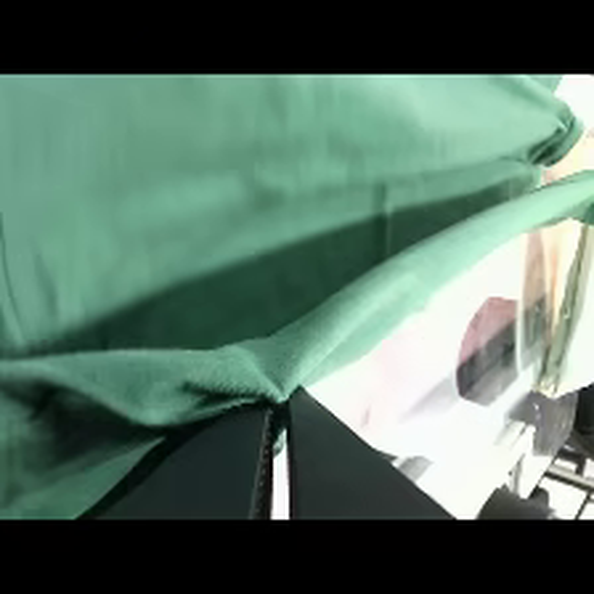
Is point x=481, y=322 less than 40 cm out from the lens? Reply YES or NO.

NO

Camera-wise, point x=550, y=361 or point x=513, y=354, which is closer?

point x=513, y=354

depth from camera for point x=563, y=96
Measure in cm.

around 65.3 cm

Quick check: how far is point x=563, y=96 from point x=433, y=316, in cm?

around 29.5 cm

Depth reading at point x=433, y=316, in cm?

around 54.8 cm

